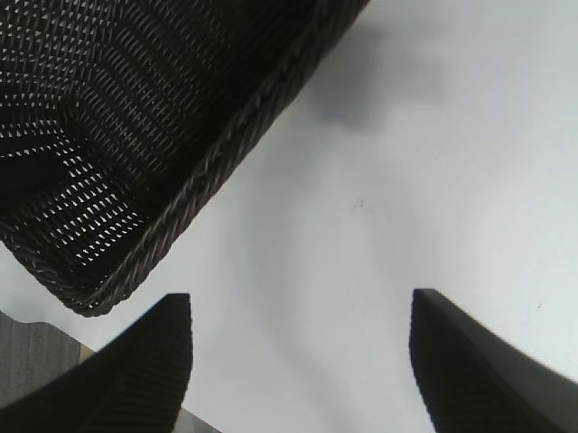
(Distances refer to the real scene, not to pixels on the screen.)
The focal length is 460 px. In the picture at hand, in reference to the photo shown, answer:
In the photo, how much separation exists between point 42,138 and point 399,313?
0.918 ft

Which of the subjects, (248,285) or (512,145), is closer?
(512,145)

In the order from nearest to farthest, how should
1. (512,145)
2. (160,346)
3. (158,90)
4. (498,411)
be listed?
1. (498,411)
2. (160,346)
3. (512,145)
4. (158,90)

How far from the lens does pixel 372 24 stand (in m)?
0.279

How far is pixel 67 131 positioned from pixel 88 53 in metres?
0.062

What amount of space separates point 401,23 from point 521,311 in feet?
0.601

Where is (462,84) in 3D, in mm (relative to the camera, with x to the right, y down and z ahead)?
(97, -70, 266)

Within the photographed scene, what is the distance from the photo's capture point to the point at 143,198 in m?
0.359

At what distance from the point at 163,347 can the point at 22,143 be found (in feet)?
0.945

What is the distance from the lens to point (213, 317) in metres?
0.360

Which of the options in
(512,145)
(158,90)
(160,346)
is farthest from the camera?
(158,90)

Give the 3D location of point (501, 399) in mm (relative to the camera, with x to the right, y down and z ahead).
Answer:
(33, 31, 74)

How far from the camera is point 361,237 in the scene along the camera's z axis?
30.3 cm

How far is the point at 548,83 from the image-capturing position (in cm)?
25.0

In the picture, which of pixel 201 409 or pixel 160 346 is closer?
pixel 160 346

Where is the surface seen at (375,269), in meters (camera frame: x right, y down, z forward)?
(0.054, 0.041, 0.303)

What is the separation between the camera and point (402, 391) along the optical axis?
31.1 centimetres

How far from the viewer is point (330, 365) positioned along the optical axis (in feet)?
1.074

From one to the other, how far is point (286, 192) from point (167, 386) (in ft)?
0.731

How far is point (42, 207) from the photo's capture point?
0.321m

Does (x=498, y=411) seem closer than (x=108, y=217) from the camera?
Yes

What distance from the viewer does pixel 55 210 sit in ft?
1.067

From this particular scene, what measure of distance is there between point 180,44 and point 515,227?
24.8cm
